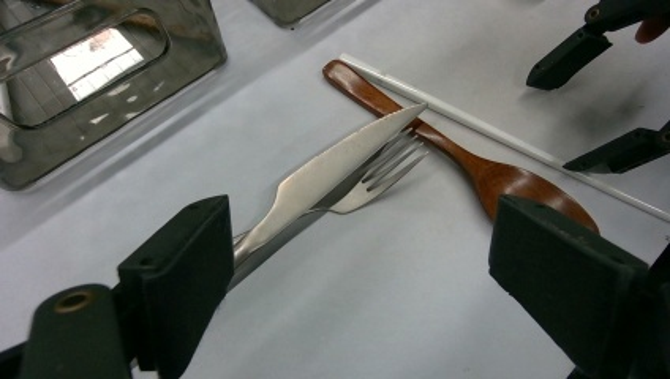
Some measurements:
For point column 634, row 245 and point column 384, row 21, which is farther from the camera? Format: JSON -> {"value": "point column 384, row 21"}
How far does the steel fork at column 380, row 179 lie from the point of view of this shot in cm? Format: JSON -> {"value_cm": 19.8}
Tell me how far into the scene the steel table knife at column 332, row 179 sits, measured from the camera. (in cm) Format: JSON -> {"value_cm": 18.5}
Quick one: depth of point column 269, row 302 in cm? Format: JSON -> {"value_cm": 17.5}
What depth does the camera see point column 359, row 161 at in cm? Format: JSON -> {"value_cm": 18.7}
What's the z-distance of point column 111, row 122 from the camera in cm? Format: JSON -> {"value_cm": 19.8}
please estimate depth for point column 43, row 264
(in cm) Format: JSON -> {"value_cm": 17.8}
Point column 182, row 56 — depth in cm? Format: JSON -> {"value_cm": 19.9}
